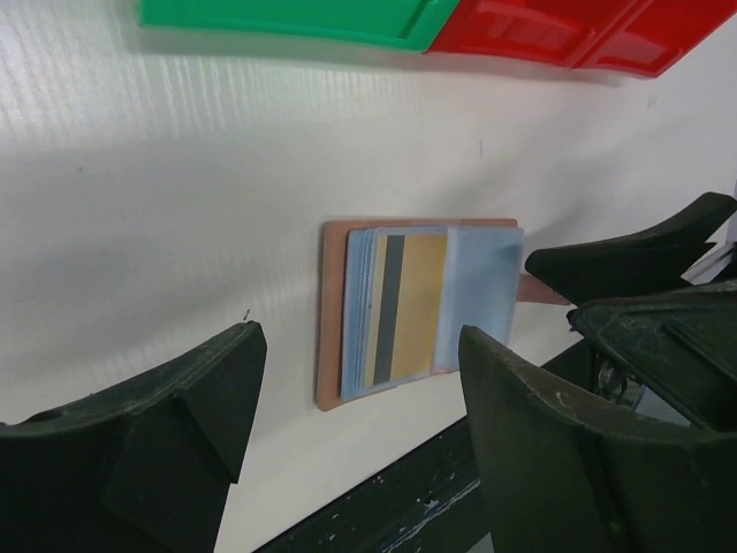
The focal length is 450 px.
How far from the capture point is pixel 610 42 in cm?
25.9

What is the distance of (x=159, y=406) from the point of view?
0.079 meters

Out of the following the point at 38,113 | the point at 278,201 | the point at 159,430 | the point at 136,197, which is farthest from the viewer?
the point at 278,201

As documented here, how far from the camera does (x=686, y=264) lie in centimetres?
25.5

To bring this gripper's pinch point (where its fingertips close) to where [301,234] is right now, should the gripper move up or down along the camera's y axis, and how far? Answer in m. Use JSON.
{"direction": "up", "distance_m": 0.037}

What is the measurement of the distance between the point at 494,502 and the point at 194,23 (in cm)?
17.0

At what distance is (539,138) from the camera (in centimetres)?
31.7

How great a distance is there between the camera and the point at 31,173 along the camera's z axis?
158 millimetres

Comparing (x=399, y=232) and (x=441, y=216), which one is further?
(x=441, y=216)

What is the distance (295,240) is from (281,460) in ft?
0.407

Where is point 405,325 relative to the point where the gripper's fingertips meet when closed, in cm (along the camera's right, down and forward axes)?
(2.5, 1.3, 12.4)

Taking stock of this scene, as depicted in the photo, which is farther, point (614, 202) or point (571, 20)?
point (614, 202)

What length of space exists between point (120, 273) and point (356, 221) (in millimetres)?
114

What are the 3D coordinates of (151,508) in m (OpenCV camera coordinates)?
(-0.038, 0.040, 0.076)

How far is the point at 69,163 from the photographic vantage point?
0.537 ft

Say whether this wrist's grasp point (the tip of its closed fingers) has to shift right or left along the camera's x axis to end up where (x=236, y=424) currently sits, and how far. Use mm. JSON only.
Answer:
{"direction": "left", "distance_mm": 31}

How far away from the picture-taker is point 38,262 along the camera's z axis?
16.5 cm

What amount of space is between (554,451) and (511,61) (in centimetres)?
27.8

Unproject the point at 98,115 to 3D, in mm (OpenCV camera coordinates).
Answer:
(-101, -59, 166)

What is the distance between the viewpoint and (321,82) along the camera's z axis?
21.3 centimetres

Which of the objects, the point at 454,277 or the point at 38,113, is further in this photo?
the point at 454,277

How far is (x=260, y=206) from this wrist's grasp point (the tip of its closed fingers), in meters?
0.090

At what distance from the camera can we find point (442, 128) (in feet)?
0.858

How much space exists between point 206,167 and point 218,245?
0.034 metres

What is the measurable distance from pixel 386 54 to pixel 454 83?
50 mm

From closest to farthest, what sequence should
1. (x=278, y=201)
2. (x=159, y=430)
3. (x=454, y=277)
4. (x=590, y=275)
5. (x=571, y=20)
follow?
(x=159, y=430) → (x=278, y=201) → (x=571, y=20) → (x=590, y=275) → (x=454, y=277)

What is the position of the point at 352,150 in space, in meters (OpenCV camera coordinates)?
(-0.009, -0.064, 0.230)
